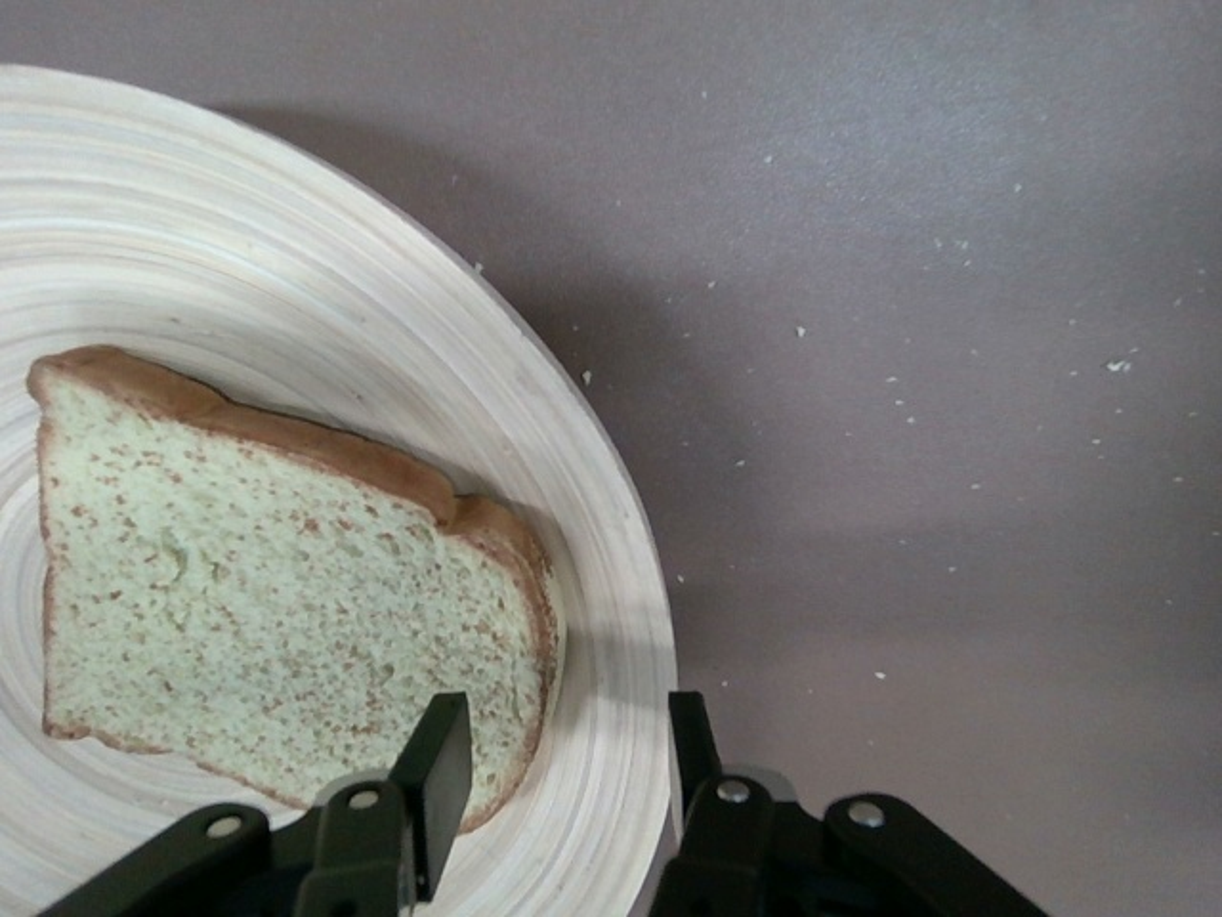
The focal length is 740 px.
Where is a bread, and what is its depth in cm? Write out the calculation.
Pixel: (270, 581)
Edges: (43, 530), (555, 675)
Apparent size = √((555 − 43)² + (675 − 530)²) = 532 px
Real size ≈ 13.9 cm
Depth = focal length × real size / apparent size = 740 × 13.9 / 532 = 19.3 cm
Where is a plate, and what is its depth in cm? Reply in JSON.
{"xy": [172, 234], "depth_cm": 17.3}
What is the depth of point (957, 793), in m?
0.232
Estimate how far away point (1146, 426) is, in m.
0.198
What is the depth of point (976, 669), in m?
0.220
